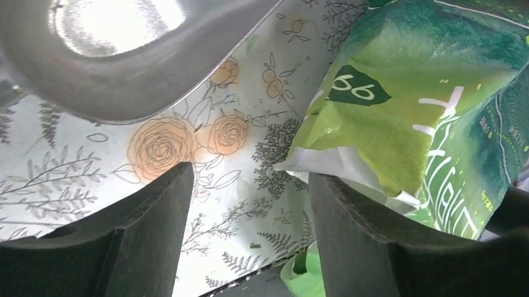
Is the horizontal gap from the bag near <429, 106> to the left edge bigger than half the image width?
yes
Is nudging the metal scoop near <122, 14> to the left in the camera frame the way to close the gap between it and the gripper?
no
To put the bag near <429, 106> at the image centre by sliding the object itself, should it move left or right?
left
